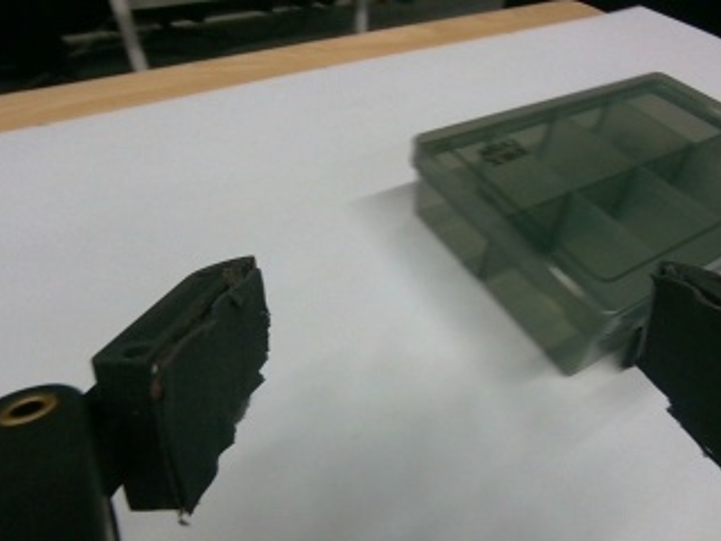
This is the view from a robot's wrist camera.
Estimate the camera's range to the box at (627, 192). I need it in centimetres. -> 24.5
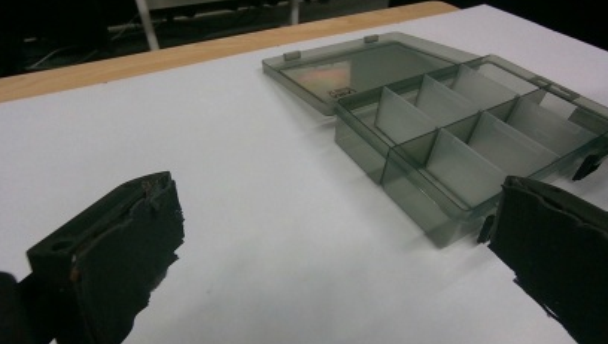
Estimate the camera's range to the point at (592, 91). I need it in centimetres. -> 36.2
